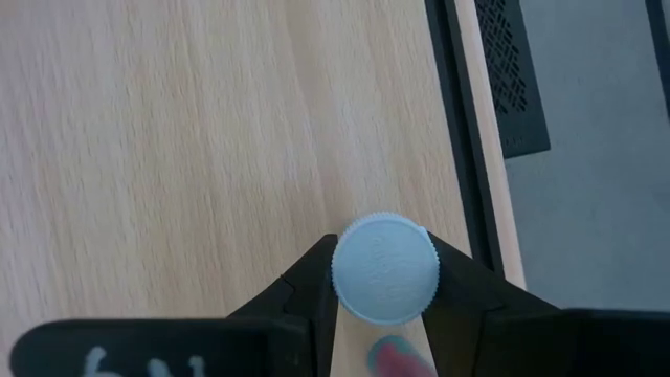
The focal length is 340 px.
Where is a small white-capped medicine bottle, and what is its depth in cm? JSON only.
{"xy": [386, 268], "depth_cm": 8.2}
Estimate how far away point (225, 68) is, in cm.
14.4
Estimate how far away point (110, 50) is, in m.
0.137
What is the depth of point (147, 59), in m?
0.139
